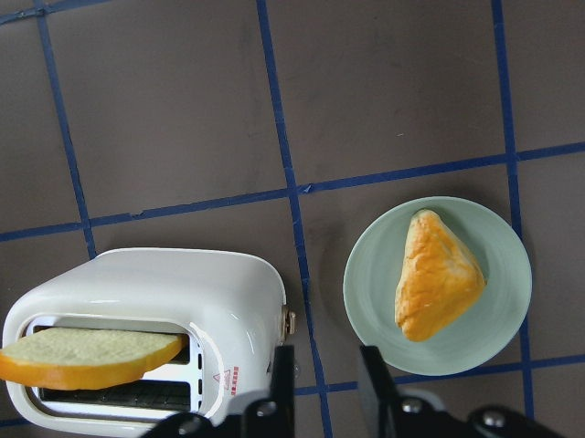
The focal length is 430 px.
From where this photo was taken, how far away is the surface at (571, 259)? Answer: Depth: 46.3 cm.
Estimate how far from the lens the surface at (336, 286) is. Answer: About 48.7 cm from the camera.
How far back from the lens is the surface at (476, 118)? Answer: Its depth is about 44.8 cm.
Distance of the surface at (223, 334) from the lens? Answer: 33.2 cm.
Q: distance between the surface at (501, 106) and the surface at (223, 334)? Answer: Roughly 36.1 cm in a straight line.
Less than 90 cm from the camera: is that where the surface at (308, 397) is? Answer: Yes.
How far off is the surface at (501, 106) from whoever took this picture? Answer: Close to 44.5 cm.
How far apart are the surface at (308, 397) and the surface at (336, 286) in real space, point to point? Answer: Looks like 14.2 cm.
